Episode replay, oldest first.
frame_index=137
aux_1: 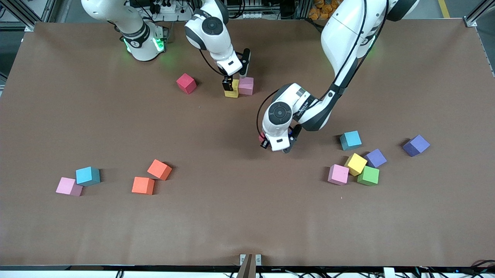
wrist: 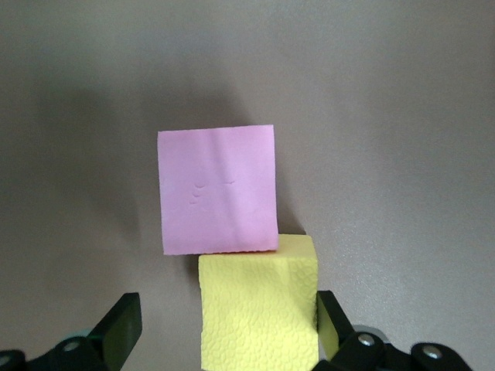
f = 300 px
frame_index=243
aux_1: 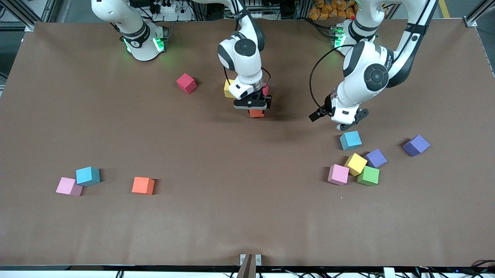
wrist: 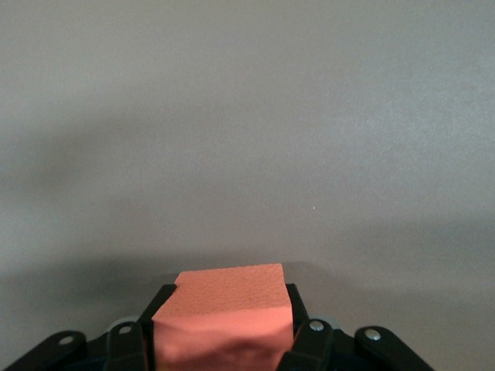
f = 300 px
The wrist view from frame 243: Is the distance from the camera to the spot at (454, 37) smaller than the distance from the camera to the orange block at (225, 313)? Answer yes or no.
No
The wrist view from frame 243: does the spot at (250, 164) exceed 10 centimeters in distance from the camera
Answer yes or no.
Yes
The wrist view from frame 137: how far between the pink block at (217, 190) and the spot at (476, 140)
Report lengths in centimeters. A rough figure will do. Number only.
18
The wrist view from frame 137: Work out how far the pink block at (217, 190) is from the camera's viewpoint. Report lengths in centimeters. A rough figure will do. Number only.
15
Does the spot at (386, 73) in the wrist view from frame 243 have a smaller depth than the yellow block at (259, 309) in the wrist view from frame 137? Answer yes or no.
No
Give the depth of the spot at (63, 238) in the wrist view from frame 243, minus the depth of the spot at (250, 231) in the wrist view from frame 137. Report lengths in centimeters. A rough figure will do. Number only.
8
